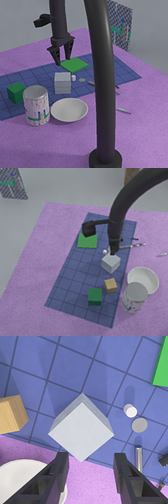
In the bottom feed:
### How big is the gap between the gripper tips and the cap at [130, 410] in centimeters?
about 11.0 cm

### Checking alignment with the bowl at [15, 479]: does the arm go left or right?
left

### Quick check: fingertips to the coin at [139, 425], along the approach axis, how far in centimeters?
about 11.3 cm

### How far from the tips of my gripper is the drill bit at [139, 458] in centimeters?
about 14.3 cm

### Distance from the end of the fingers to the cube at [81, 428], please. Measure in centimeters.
about 5.6 cm

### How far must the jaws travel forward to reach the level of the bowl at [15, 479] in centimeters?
about 9.9 cm

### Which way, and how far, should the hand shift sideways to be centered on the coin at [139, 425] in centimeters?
right by 7.2 cm

